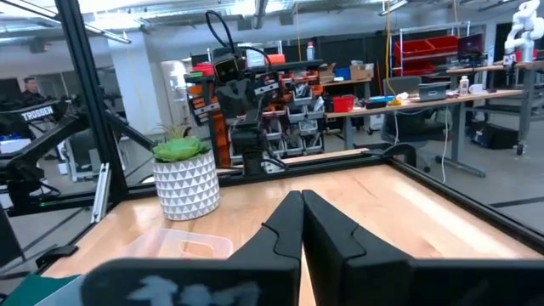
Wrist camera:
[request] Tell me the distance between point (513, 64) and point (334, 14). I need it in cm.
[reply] Close to 267.5 cm.
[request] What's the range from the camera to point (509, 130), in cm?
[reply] 320.7 cm, roughly.
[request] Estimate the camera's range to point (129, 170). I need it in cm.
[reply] Depth: 340.8 cm.
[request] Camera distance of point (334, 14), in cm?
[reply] That's 462.4 cm.
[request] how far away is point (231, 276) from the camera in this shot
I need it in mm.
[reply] Point (231, 276) sits about 35 mm away.
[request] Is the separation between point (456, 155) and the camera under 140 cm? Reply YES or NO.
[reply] NO.
